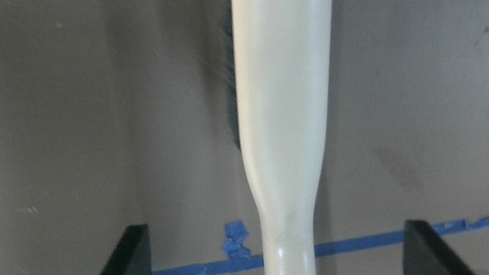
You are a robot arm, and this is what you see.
**Question:** hand lined up w/ the brush handle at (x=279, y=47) to within 4 cm?
**Answer:** nope

**Question:** How far is the brush handle beyond where the jaws currently end, along the gripper axis? Answer in a sentence.
**Answer:** The forward distance from the fingertips along the gripper's axis to the brush handle is 0.7 cm.

